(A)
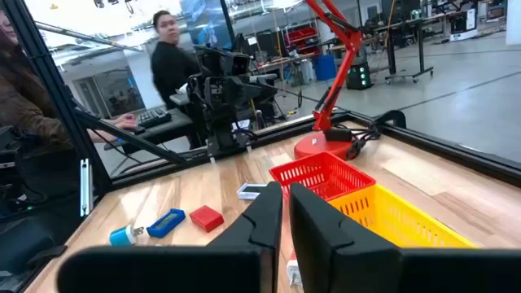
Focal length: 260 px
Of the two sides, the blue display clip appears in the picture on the left.
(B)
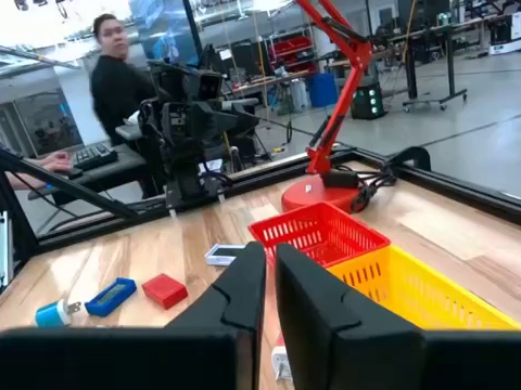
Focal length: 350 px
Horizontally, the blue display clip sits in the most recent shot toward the left.
